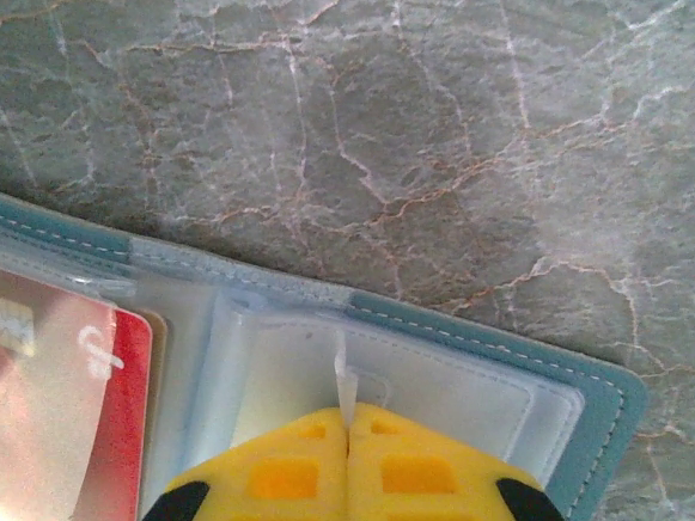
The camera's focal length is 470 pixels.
Q: Less than 15 cm between the lens and the point at (7,409)? (Y/N)
A: Y
Q: Estimate how far from the lens the point at (391,232) is. [centimeters] No need to be exact.
A: ~9 cm
Q: Quick one: depth of the point at (645,445)? [centimeters] No need to be exact.
A: ~9 cm
